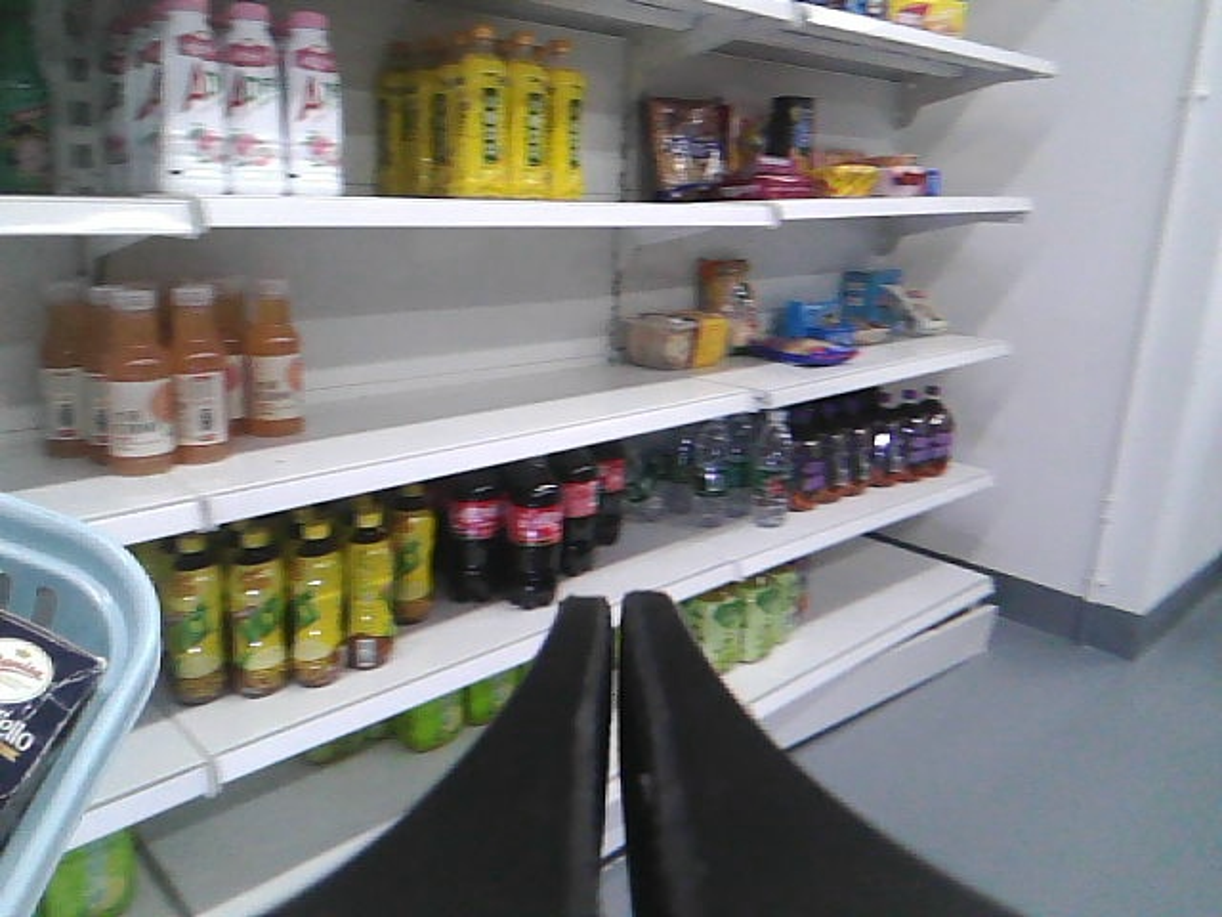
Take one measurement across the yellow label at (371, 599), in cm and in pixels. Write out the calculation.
Actual span: about 11.8 cm
Endpoints: (371, 545), (371, 635)
Span in pixels = 635 - 545 = 90 px
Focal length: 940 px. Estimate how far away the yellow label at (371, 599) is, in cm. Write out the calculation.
Distance = focal length * actual span / span in pixels = 940 * 11.8 / 90 = 123.2 cm
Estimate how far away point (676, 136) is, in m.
1.627
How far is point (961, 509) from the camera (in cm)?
255.1
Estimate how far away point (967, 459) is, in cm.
251.8
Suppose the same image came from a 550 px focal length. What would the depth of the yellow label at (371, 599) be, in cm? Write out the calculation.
Distance = focal length * actual span / span in pixels = 550 * 11.8 / 90 = 72.1 cm
